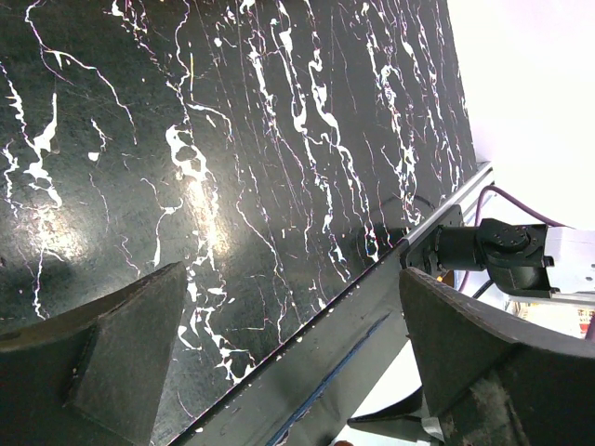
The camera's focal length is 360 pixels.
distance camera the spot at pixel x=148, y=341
About 10.9 centimeters
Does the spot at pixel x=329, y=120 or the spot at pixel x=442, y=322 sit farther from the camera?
The spot at pixel x=329, y=120
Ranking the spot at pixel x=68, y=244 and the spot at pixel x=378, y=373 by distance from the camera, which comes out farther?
The spot at pixel x=378, y=373
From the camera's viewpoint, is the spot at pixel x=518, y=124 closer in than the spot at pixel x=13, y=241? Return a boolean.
False
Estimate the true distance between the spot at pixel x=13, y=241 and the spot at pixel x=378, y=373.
About 37.4 centimeters
